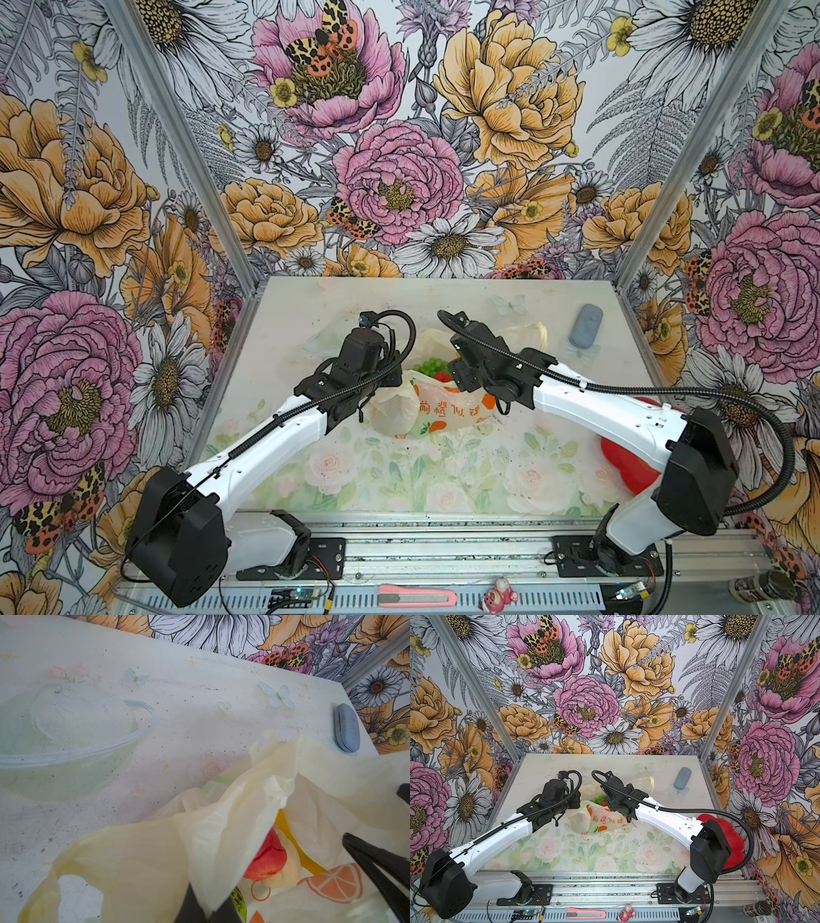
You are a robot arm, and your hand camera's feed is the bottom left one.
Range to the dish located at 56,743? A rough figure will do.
The camera is 26 centimetres from the dish located at 56,743.
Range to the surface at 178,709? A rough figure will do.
The camera is 35 centimetres from the surface at 178,709.
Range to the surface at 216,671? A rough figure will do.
The camera is 43 centimetres from the surface at 216,671.
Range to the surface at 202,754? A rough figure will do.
The camera is 33 centimetres from the surface at 202,754.
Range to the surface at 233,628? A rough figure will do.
The camera is 42 centimetres from the surface at 233,628.
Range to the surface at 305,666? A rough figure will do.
The camera is 56 centimetres from the surface at 305,666.
